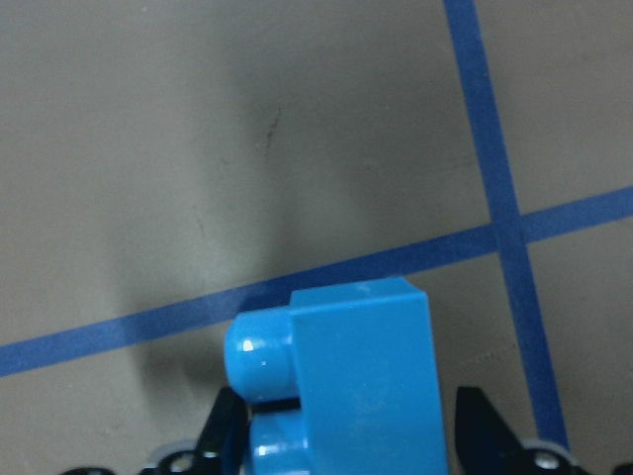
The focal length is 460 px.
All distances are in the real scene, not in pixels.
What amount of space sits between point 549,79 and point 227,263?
0.406 feet

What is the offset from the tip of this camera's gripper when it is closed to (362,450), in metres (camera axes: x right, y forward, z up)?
(-0.001, -0.035, 0.000)

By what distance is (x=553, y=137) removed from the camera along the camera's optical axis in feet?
0.51

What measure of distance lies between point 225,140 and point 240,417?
8.8cm

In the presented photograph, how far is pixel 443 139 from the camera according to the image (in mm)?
153

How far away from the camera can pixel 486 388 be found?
15.8 centimetres

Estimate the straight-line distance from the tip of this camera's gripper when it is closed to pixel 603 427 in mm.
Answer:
88

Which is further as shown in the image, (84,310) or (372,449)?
(84,310)

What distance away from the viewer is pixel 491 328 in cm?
15.7

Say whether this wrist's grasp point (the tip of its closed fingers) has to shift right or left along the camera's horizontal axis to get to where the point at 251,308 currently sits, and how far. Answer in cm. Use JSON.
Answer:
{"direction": "left", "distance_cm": 3.5}

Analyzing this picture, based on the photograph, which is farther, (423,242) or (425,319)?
(423,242)

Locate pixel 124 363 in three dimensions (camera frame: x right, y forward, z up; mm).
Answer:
(-65, 153, -42)

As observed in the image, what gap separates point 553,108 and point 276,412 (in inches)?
5.27

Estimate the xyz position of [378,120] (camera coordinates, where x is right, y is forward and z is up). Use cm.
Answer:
(2.0, 15.2, 3.9)

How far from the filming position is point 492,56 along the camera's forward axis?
0.15m

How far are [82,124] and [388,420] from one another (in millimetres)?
131

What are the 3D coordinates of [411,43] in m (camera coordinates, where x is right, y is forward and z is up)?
(0.031, 0.151, 0.065)

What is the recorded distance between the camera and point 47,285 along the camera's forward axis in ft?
0.50

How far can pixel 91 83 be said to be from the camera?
14.8 cm

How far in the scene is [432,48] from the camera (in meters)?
0.15

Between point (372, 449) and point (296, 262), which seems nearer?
point (372, 449)

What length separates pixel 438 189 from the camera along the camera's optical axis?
0.505ft

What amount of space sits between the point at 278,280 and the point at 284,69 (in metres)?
0.07

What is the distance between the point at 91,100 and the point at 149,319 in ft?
0.24
